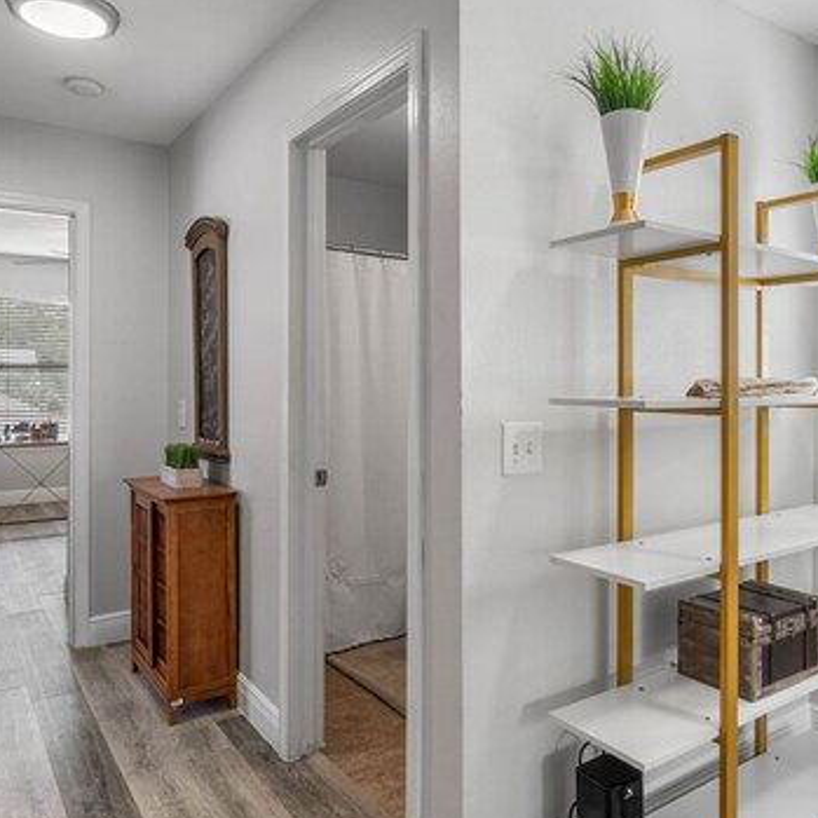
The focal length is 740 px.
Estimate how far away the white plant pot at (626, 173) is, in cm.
177.3
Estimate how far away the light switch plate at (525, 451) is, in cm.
184.7
